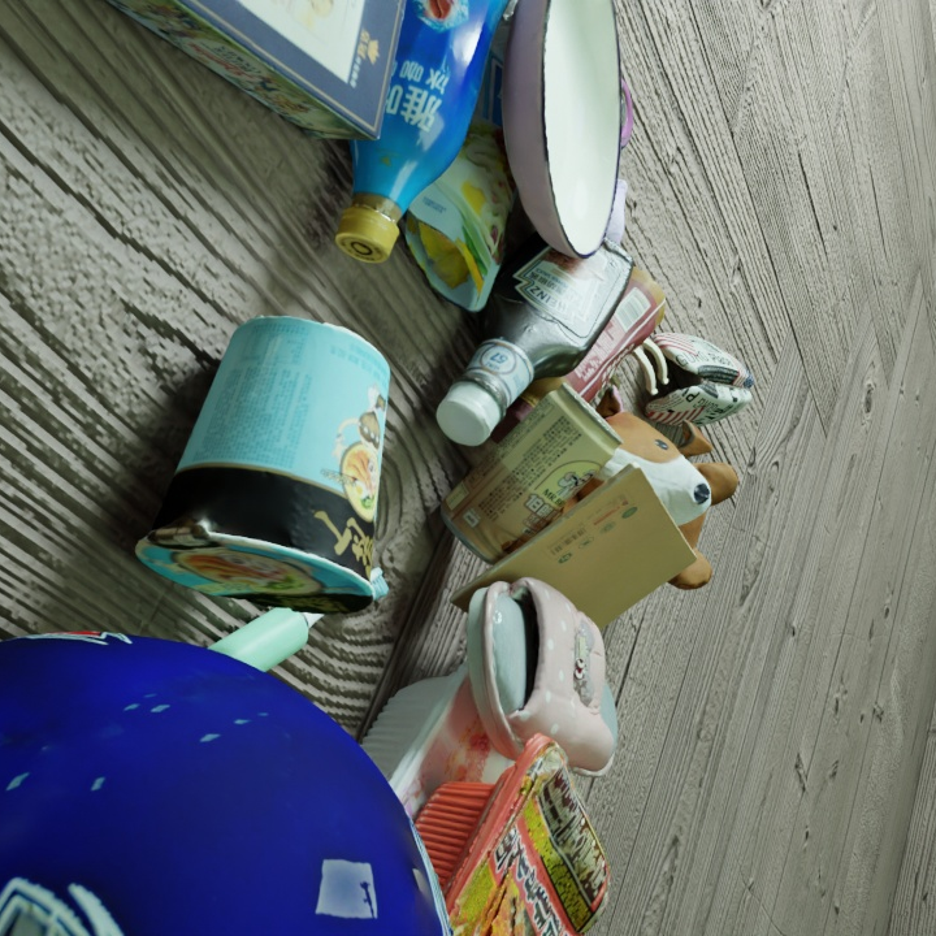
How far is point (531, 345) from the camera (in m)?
0.758
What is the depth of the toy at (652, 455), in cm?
93.7
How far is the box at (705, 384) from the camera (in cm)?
109.1
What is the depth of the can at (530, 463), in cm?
76.4
